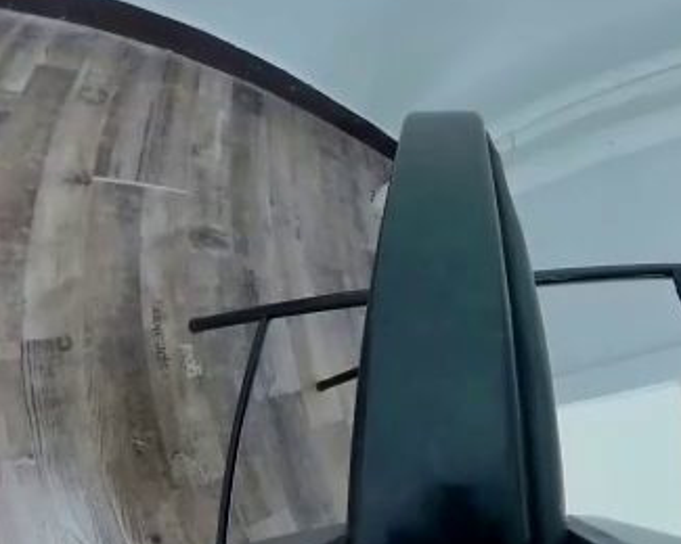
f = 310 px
Operator: What distance separates point (376, 183) from the camera?
Robot: Maybe 1.284 m.
Operator: If I'm looking through this camera, how far away is point (562, 260)?
Robot: About 0.881 m from the camera.
Operator: Compute the norm of the vector from point (562, 260) to point (415, 348).
Robot: Best guess: 1.033 m.
Operator: Which one is closer up, point (237, 157) or point (415, 348)?
Robot: Point (415, 348) is nearer the lens.
